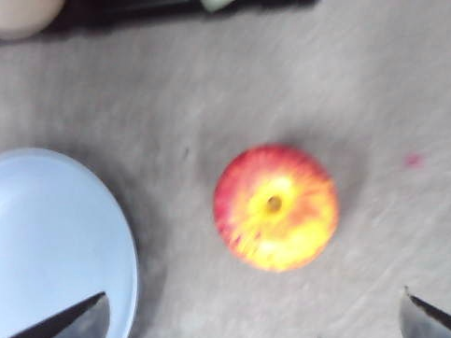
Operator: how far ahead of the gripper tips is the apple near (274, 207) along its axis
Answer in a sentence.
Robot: The approach depth from the fingertips to the apple near (274, 207) is about 10.5 cm.
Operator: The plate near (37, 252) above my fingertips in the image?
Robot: Yes.
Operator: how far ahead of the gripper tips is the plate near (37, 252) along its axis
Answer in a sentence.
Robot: The approach depth from the fingertips to the plate near (37, 252) is about 20.6 cm.
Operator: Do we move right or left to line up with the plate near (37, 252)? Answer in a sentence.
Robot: The plate near (37, 252) lies to the gripper's left.
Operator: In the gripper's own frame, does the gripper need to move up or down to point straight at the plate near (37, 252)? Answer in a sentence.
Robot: In gripper coordinates, the vertical direction toward the plate near (37, 252) is down.
